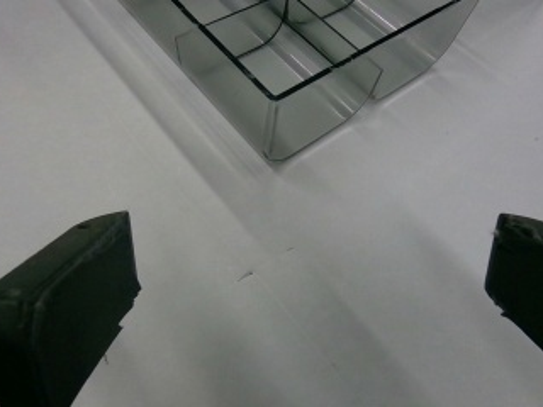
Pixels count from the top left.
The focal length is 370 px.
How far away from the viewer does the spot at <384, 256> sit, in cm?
That's 14 cm.
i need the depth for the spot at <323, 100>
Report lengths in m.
Close to 0.14 m.
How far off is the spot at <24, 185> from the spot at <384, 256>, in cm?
About 14 cm.
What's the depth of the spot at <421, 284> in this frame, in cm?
The camera is 14 cm from the spot at <421, 284>.
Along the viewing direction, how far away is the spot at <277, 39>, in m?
Maybe 0.19 m.
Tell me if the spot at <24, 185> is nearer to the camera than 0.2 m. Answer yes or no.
yes
